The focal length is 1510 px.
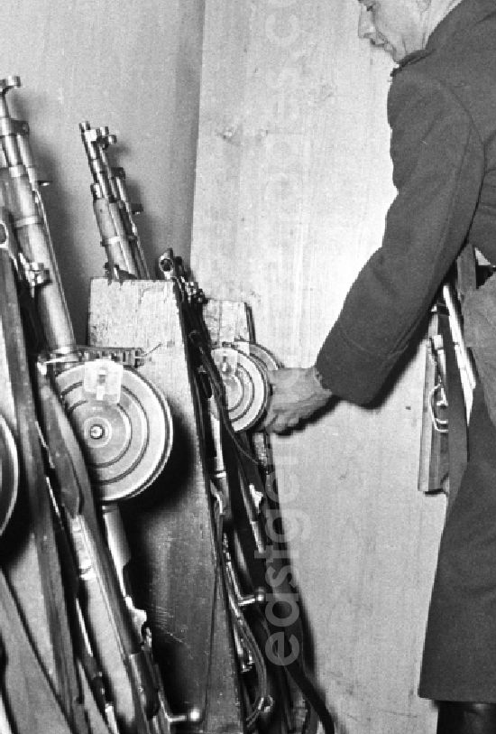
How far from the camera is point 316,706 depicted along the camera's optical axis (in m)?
2.37

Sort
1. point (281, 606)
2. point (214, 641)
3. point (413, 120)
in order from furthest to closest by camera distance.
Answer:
1. point (281, 606)
2. point (413, 120)
3. point (214, 641)

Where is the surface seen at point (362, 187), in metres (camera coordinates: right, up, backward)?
(0.25, 0.38, -3.23)

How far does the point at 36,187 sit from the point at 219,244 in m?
1.52

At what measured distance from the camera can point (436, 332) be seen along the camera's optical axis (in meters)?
2.89

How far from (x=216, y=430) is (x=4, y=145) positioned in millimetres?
694

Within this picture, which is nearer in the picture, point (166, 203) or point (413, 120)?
point (413, 120)

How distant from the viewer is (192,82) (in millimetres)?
3381

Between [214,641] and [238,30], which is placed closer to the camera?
[214,641]

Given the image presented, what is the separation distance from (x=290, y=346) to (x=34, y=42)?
3.99 feet

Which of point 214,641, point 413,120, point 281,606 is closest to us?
point 214,641

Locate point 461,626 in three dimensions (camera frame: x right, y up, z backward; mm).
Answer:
(358, -435, -2543)

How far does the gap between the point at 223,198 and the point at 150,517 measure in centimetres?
125

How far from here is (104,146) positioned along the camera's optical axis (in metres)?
2.20

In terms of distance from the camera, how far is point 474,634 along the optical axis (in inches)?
99.7

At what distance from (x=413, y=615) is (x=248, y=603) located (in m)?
1.01

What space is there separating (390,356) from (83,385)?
116 cm

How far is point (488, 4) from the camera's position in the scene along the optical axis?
265 cm

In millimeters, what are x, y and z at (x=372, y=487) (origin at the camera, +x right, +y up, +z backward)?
(265, -254, -3207)

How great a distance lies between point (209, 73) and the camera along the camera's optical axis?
3290 millimetres

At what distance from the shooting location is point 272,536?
10.0 feet

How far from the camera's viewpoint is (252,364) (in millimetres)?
2712
